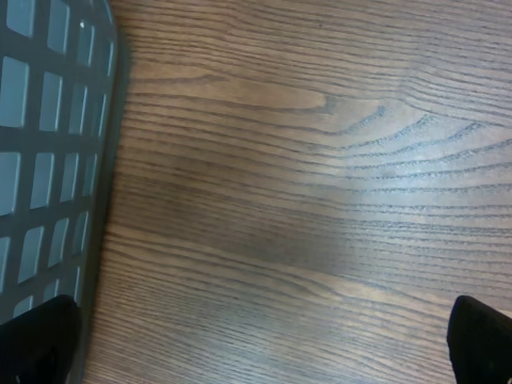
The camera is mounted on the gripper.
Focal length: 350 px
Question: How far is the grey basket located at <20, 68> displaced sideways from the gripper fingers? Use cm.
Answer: left 9.6

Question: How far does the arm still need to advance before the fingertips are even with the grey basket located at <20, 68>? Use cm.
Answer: 7.5

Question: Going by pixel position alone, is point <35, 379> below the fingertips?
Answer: yes

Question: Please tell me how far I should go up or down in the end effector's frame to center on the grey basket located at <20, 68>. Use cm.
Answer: up 5.6

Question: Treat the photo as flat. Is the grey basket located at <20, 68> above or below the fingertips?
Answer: above

